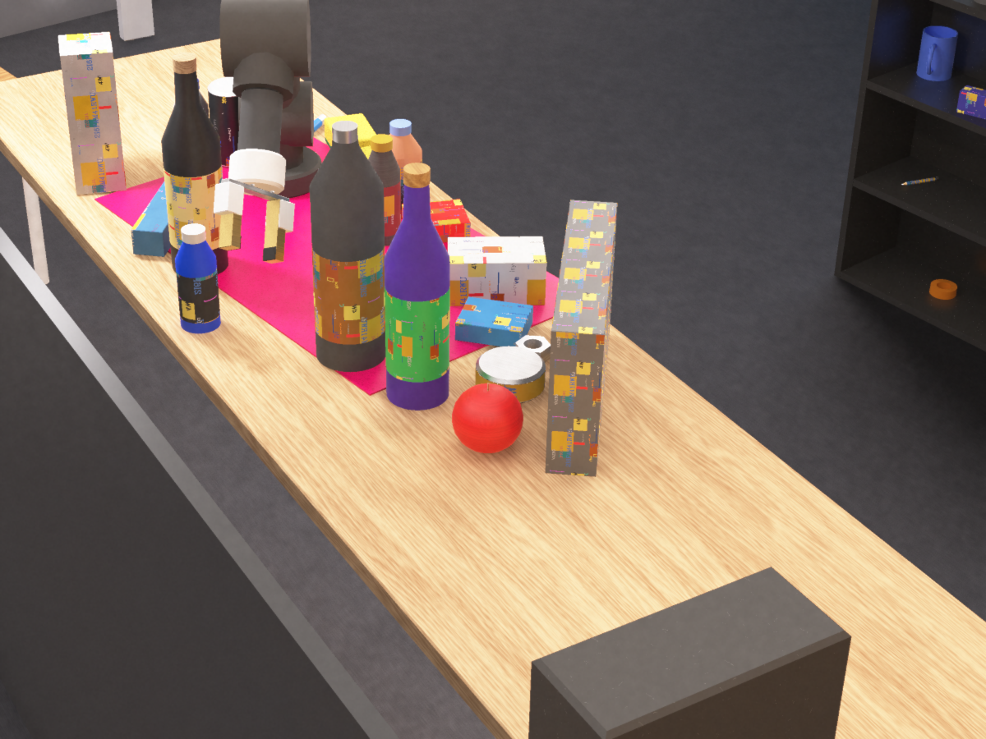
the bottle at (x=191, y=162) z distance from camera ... 2.31 m.
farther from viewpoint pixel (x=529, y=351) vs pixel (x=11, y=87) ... Pixel (x=11, y=87).
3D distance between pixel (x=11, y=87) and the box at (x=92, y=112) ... 0.46 m.
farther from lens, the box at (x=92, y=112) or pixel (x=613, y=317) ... Pixel (x=613, y=317).
